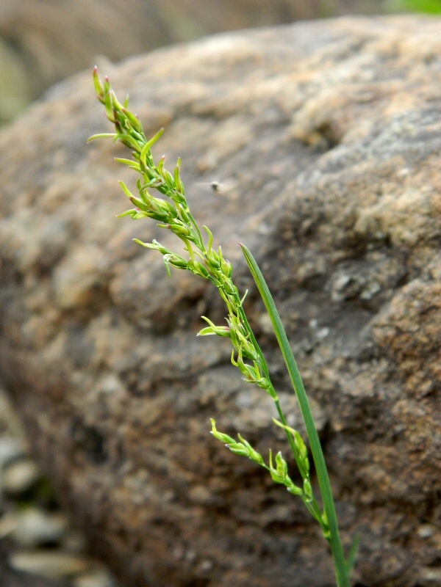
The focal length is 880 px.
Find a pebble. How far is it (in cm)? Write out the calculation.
Pixel: (48, 563)
Edge pixels: (8, 560), (87, 566)
Span in the image = √((87 - 8)² + (566 - 560)²) = 79 px
True span ≈ 3.2 cm
Depth = focal length · true span / span in the image = 880 · 3.2 / 79 = 35.6 cm
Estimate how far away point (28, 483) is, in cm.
39.1
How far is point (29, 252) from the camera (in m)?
0.350
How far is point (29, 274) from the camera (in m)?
0.349
